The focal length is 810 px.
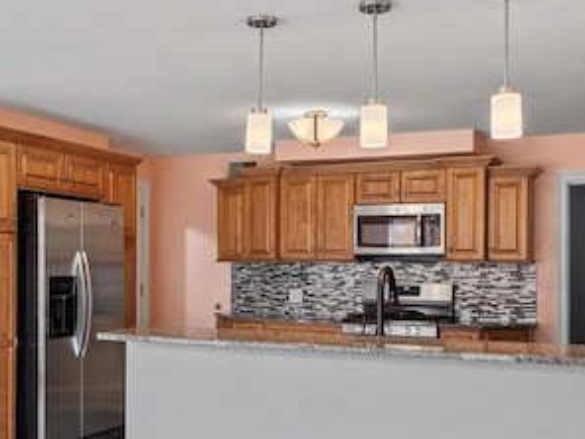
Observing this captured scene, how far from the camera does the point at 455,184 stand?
6047 mm

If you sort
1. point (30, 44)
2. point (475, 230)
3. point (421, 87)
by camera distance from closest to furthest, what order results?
point (30, 44) → point (421, 87) → point (475, 230)

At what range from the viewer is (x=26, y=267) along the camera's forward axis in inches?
196

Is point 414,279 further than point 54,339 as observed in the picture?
Yes

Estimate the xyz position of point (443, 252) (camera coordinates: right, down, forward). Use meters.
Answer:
(1.12, 0.25, 6.06)

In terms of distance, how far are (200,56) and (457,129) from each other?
2.71 m

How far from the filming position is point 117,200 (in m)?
6.01

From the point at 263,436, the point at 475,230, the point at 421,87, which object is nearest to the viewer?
the point at 263,436

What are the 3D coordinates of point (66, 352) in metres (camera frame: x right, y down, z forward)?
(-1.47, 0.86, 5.13)

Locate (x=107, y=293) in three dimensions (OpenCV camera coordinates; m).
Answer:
(-1.29, 0.52, 5.55)

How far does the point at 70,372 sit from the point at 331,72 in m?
2.55

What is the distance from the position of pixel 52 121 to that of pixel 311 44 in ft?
8.68

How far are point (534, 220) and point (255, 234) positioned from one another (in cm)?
216

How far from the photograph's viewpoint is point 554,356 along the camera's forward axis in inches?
103

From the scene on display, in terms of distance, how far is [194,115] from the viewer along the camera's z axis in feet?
18.1

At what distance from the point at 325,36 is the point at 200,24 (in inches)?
22.5

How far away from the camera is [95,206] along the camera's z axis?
549 cm

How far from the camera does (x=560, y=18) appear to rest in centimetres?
346

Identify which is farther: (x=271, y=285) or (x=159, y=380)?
(x=271, y=285)

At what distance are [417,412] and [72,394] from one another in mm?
2968

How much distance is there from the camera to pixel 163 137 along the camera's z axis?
6.45 meters

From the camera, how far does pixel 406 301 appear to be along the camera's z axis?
6545 mm

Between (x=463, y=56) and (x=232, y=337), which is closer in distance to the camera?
(x=232, y=337)
